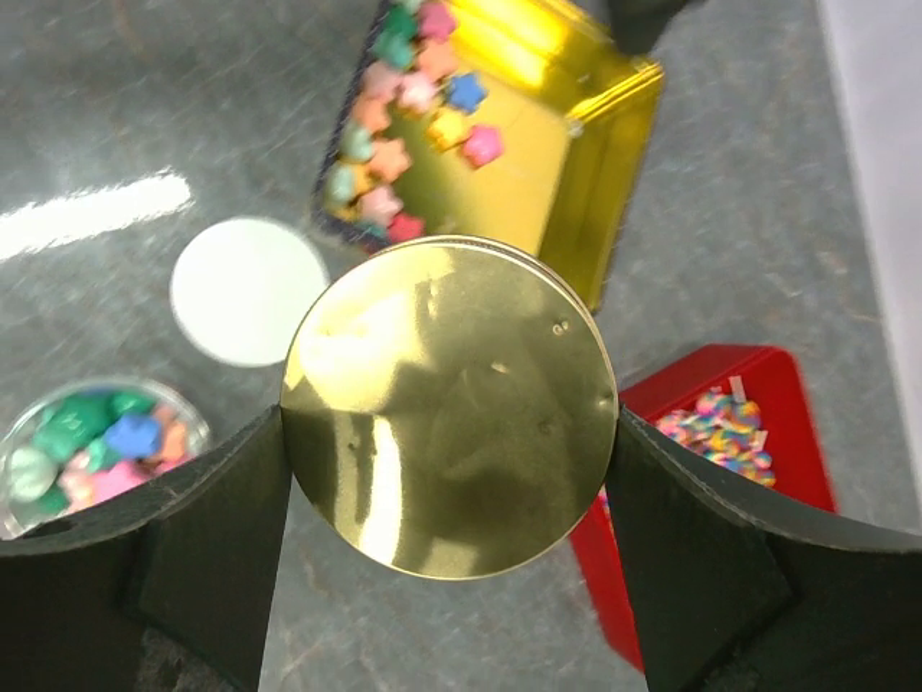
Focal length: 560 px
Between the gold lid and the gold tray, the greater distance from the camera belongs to the gold tray.
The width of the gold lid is 3 in.
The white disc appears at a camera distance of 12 in.
